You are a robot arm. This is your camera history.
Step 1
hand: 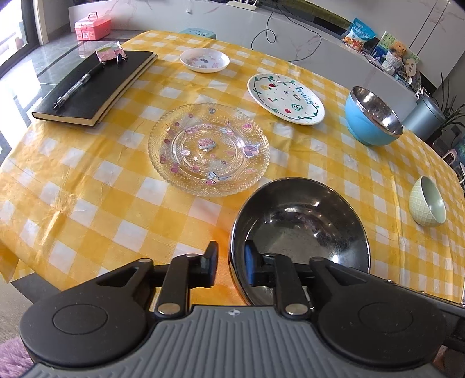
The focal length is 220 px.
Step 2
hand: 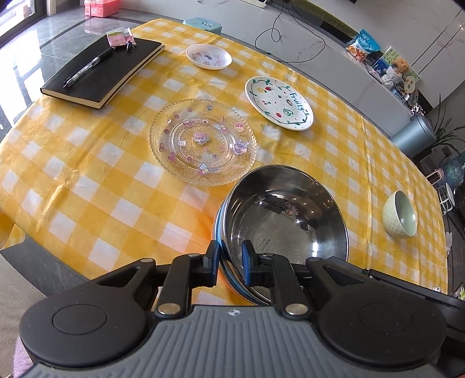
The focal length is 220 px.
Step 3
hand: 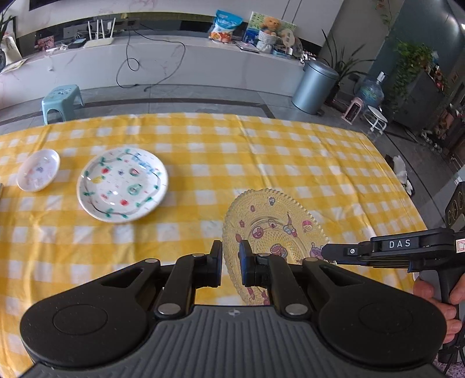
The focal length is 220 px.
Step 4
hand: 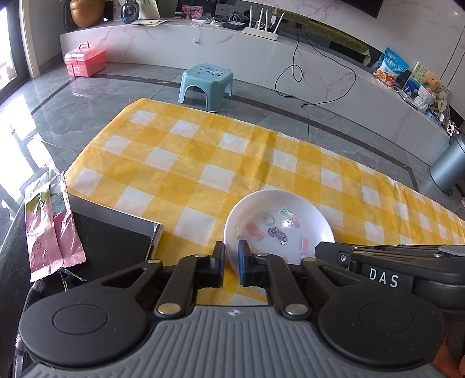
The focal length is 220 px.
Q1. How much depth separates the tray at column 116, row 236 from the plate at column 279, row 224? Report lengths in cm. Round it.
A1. 4

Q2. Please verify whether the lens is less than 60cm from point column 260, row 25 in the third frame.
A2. Nope.

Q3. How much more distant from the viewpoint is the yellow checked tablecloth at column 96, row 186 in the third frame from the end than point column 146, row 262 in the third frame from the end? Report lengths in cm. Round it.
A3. 13

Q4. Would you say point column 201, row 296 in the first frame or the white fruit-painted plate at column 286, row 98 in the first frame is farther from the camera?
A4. white fruit-painted plate at column 286, row 98 in the first frame

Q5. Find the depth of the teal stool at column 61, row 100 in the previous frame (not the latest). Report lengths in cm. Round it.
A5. 76

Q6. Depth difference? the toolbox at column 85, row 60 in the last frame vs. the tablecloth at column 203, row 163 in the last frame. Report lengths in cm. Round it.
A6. 72

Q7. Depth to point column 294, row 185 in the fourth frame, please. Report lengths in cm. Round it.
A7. 23

